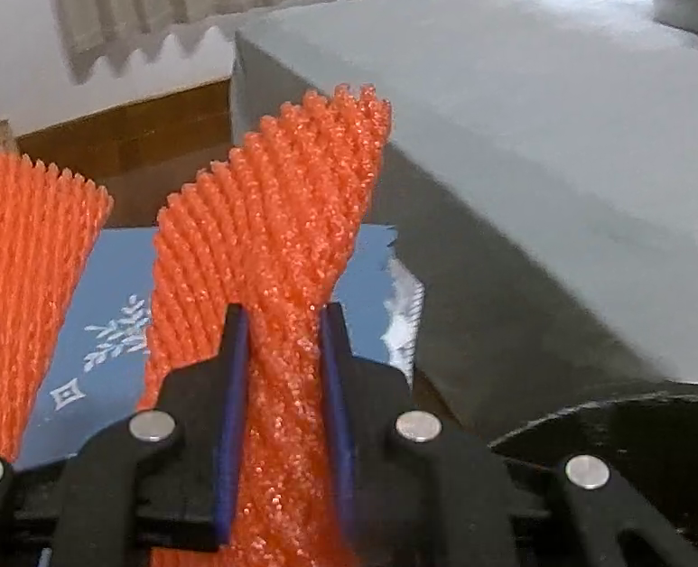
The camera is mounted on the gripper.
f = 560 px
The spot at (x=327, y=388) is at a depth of 10 cm.
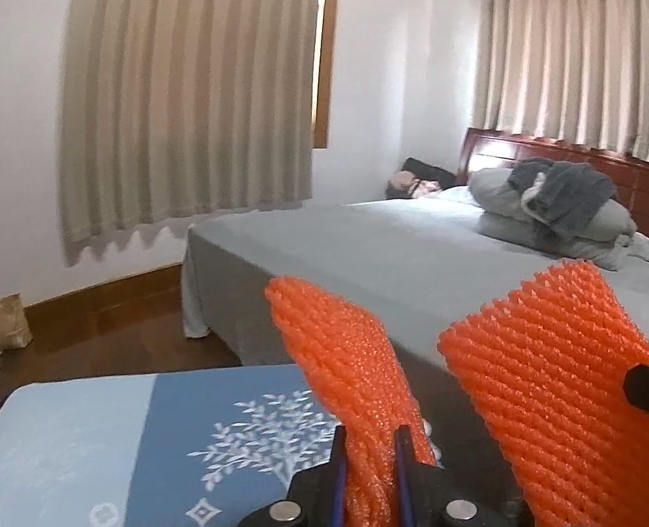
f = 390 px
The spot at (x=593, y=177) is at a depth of 125 cm.
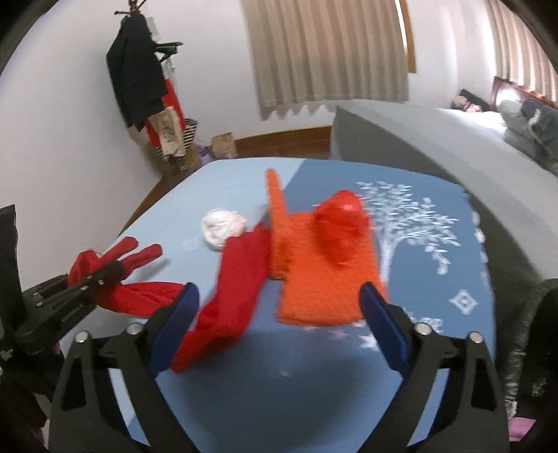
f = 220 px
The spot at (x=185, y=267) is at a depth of 25 cm.
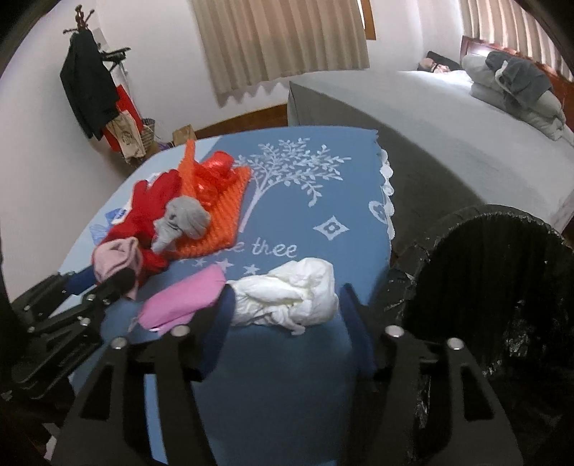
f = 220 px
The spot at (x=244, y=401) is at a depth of 12 cm.
